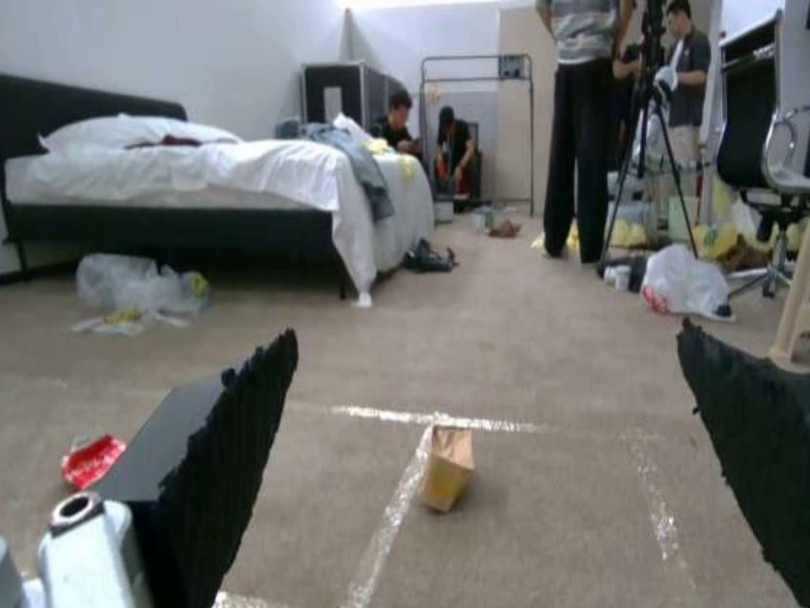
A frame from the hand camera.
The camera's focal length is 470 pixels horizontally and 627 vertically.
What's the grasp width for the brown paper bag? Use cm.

9.0 cm

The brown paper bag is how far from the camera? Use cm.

91.9 cm

